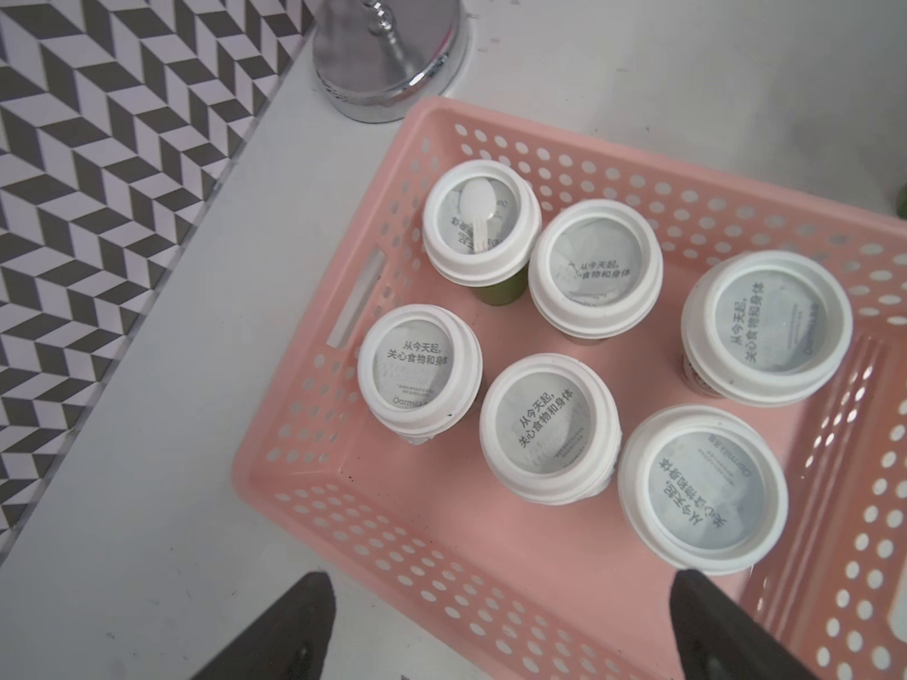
I need the width of the white-lidded yogurt cup at (701, 483). [cm] 6.9 cm
How far away from the viewer does the white-lidded yogurt cup at (701, 483) sit? [cm] 17.8 cm
